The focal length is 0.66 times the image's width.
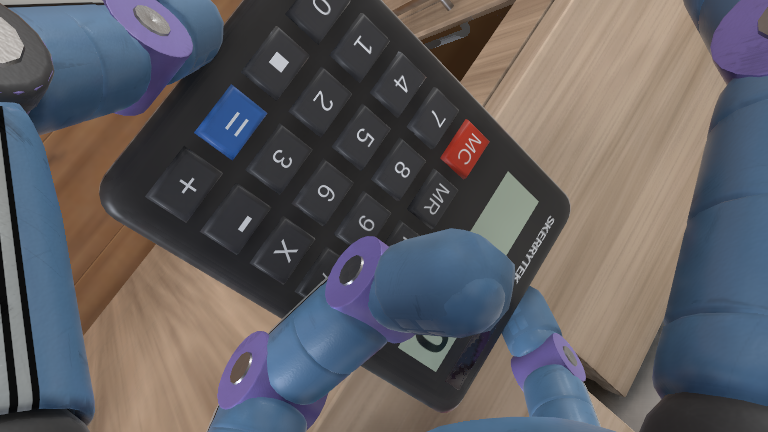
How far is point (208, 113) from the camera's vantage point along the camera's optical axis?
0.14m

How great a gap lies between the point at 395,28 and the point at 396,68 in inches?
0.52

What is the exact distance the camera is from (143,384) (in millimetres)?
519

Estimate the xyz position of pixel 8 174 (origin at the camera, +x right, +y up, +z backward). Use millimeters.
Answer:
(-46, 5, -63)

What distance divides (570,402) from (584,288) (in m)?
0.30

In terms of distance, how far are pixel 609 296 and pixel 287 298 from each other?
1.270 ft

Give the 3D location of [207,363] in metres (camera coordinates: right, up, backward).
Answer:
(-0.149, -0.125, -0.435)

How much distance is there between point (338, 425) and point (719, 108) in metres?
0.25

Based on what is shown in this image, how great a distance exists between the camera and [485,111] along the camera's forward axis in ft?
0.61

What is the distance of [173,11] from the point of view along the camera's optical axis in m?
0.12

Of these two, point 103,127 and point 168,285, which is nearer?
point 168,285

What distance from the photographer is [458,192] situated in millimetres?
183

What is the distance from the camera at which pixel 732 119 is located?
6.9 cm

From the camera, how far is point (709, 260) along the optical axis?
6.0 cm

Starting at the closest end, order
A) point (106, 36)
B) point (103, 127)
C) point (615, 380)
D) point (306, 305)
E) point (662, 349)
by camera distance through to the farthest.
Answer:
point (662, 349) < point (106, 36) < point (306, 305) < point (615, 380) < point (103, 127)

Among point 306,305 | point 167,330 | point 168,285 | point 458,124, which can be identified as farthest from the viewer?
point 168,285

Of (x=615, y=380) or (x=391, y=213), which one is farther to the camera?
(x=615, y=380)

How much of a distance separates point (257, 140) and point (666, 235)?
471 mm

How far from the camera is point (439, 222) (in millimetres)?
181

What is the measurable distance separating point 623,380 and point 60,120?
51.4cm

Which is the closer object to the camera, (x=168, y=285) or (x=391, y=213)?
(x=391, y=213)

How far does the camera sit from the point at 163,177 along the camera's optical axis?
137mm

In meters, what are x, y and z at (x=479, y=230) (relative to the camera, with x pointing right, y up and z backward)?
(0.035, -0.005, -0.189)
